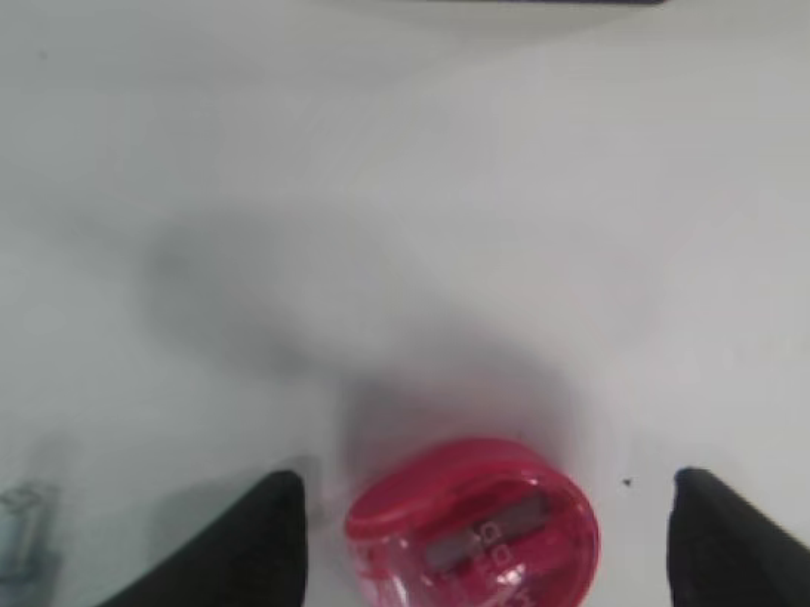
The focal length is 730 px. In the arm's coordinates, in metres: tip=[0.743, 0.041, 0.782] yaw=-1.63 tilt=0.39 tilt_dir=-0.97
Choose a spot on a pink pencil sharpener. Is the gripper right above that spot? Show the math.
Pink pencil sharpener: pixel (474, 560)
Where the gripper would land: (488, 523)
Error right in the image ≈ -0.003 m
Error up in the image ≈ -0.006 m
Image right, in the arm's axes = (cos(yaw), sin(yaw)) = (cos(-1.63), sin(-1.63)) = (-0.059, -0.998)
Image up, in the arm's axes = (-sin(yaw), cos(yaw)) = (0.998, -0.059)
Move = error right · image right + error up · image up = -0.003 · (-0.059, -0.998) + (-0.006) · (0.998, -0.059) = (-0.006, 0.003) m
Target = tip + move = (0.743, 0.041) + (-0.006, 0.003) = (0.737, 0.044) m
Length of the move = √((-0.006)² + 0.003²) = 0.007 m
Lined up (within 0.02 m)? 0.007 < 0.02, so yes
